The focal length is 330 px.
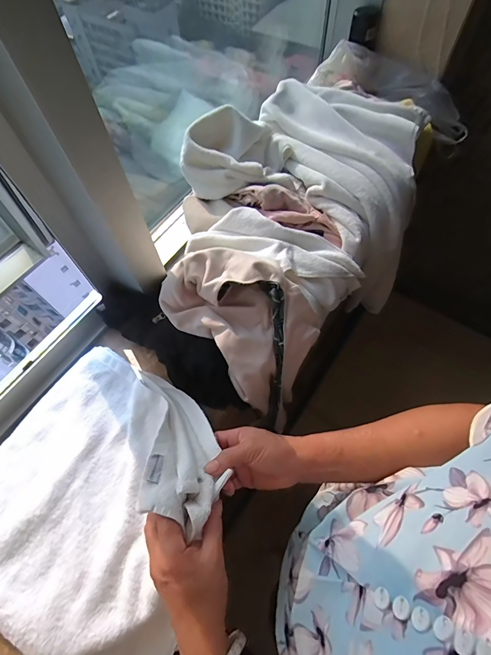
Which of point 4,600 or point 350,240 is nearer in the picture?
point 4,600

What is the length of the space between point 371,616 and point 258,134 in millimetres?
809

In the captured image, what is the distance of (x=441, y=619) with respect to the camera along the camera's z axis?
0.20 metres

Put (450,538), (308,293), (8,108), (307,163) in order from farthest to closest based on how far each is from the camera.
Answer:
(307,163) > (308,293) > (8,108) > (450,538)

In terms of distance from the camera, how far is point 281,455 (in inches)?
15.56

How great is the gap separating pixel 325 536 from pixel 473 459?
185mm

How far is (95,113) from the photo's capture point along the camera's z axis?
371mm

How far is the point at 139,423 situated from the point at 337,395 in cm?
108.2

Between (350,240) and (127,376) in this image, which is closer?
(127,376)

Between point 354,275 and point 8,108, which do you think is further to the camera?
point 354,275

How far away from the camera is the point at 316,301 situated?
2.201 feet

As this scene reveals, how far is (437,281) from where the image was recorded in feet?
5.52

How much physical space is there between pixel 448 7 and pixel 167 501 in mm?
946

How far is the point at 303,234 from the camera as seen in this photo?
0.69m

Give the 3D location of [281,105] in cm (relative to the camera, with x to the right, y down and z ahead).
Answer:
(8.3, -52.1, 77.5)

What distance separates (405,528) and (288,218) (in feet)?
1.95

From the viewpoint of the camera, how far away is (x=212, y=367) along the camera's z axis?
0.54 metres

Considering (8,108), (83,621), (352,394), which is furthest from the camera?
(352,394)

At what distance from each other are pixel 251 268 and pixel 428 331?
1490mm

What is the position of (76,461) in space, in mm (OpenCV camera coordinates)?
(-268, 212, 525)

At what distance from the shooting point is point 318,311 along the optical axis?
0.68m

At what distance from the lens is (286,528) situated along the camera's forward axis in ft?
4.08

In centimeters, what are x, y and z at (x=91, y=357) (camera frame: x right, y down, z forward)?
(-27.9, 5.4, 60.0)
